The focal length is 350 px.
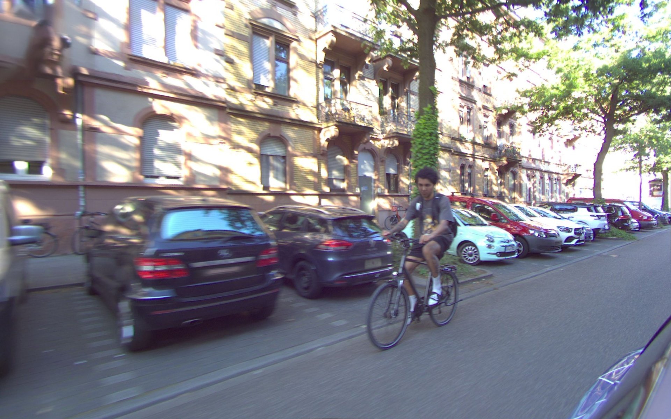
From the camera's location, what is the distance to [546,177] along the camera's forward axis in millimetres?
31875

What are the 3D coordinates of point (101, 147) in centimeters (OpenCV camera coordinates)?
(-632, -155, 957)

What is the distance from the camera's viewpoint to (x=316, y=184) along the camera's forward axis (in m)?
14.4

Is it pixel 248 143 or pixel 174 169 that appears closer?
pixel 174 169

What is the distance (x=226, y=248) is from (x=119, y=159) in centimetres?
796

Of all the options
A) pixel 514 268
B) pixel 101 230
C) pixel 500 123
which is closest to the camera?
pixel 101 230

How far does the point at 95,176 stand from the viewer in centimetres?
947

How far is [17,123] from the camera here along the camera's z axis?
8.72 m

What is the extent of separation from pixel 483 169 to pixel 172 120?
1993 centimetres

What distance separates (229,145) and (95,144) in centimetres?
381

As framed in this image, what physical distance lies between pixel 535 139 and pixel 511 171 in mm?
5613

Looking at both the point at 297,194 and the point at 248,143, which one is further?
the point at 297,194

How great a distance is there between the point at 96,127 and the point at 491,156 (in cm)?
2341

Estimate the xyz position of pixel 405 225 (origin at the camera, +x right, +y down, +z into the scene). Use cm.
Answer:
(96, 25, 444)

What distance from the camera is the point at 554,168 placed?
32.7 metres

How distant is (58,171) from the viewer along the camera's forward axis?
9.07m

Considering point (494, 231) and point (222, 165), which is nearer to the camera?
point (494, 231)

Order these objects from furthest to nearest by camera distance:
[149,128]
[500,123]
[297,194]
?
[500,123]
[297,194]
[149,128]

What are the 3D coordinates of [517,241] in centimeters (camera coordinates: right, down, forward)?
(494, 91, 919)

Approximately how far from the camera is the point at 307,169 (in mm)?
14108

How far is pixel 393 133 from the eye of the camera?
16414 millimetres

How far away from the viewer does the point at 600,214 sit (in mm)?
14892

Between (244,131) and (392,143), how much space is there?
7409mm
